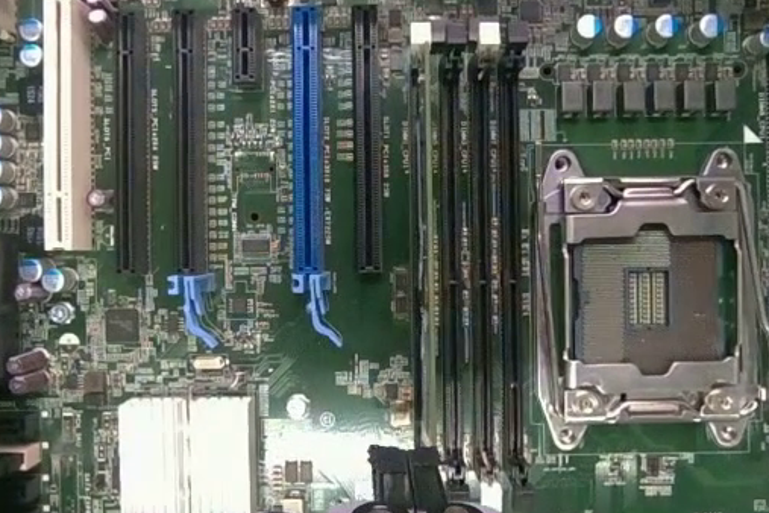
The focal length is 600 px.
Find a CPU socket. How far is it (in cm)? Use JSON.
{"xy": [652, 313], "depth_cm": 20.4}
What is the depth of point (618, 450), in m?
0.206
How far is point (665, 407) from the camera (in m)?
0.201
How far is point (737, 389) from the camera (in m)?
0.201
